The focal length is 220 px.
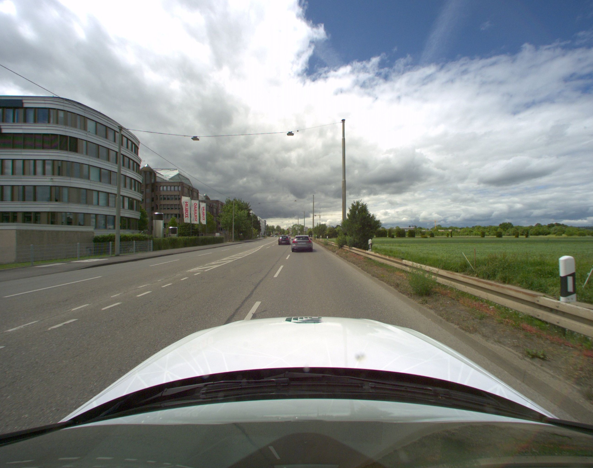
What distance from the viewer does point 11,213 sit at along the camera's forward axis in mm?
29435

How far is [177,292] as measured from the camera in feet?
20.0

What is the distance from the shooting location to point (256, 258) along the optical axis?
14.3 meters

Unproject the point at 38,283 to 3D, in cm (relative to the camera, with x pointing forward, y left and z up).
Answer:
(804, 950, -182)

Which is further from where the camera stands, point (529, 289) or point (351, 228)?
point (351, 228)

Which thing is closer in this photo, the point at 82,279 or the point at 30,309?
the point at 30,309

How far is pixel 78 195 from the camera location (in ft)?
102

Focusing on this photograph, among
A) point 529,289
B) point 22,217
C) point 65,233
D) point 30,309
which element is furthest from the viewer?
point 22,217

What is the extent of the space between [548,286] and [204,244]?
38.0 meters

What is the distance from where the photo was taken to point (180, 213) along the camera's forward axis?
234 ft

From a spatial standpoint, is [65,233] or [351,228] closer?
[351,228]

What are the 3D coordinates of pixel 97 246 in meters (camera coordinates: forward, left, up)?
(21.87, 20.03, -1.39)

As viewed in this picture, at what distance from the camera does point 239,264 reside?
11549 mm

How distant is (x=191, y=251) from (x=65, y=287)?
57.4 feet

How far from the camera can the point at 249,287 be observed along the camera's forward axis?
20.8 feet

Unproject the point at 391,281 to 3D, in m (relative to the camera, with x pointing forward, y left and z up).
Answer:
(6.02, -2.46, -1.31)

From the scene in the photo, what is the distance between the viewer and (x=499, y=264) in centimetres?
1145

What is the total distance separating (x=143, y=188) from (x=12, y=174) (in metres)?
40.8

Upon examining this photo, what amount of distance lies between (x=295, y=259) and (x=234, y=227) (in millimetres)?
45469

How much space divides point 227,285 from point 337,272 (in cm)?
411

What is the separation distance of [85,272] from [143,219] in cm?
4858

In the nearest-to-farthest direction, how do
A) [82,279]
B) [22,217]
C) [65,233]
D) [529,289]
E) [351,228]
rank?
[82,279] < [529,289] < [351,228] < [65,233] < [22,217]

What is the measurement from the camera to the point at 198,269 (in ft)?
32.6
